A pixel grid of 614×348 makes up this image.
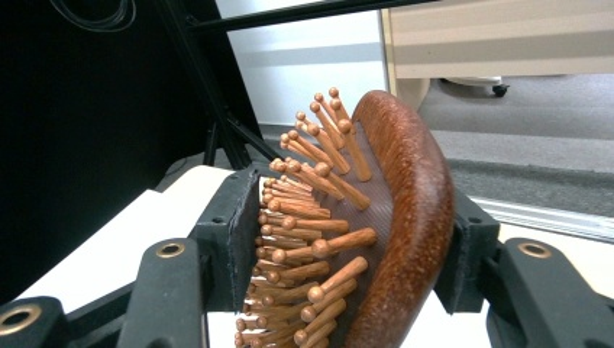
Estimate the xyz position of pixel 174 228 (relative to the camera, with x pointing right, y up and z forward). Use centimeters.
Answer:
(-17.7, -7.3, 42.1)

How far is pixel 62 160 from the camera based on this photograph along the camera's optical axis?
1.146 meters

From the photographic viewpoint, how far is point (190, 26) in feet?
4.077

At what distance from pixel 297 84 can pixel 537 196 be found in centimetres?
107.1

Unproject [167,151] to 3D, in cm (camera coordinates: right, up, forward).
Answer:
(-65.9, 10.5, 149.2)

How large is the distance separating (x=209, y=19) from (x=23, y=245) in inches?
41.27

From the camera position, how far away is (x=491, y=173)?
1.202 metres

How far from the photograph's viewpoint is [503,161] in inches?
48.39

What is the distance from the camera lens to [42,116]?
107.3cm

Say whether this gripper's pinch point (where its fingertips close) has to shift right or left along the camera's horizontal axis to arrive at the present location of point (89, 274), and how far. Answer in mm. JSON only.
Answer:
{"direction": "left", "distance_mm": 281}

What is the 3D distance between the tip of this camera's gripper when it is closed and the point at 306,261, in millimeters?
33

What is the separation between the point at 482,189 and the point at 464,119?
48.2cm

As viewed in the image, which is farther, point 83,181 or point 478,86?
point 478,86

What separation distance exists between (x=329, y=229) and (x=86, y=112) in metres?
1.398

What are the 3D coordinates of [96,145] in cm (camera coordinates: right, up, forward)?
(-82.8, 11.0, 123.3)

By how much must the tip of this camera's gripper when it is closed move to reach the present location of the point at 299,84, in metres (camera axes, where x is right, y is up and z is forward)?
(-0.043, 0.431, 1.395)

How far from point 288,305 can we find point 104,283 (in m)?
0.381

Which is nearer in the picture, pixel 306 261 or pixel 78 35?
pixel 306 261

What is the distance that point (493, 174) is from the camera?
1.197 m

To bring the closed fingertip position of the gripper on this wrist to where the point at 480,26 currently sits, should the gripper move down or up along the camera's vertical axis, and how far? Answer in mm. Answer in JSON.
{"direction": "up", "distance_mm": 494}

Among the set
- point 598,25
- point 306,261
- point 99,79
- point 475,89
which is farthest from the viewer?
point 475,89

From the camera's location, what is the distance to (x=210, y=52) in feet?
4.283

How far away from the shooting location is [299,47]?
1378 millimetres

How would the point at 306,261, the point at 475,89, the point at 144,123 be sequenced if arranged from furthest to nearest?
the point at 475,89
the point at 144,123
the point at 306,261

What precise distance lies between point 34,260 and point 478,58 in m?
1.736

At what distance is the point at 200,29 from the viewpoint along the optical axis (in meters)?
1.223
